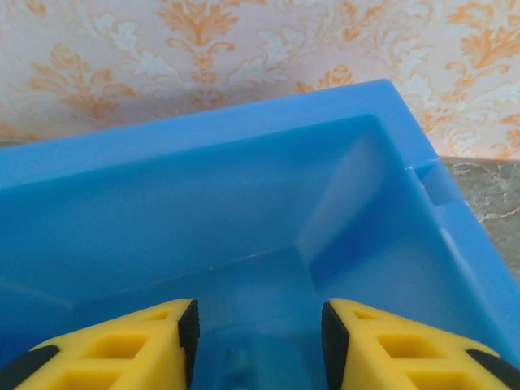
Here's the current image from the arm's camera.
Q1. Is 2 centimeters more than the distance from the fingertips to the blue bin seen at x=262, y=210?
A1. No.

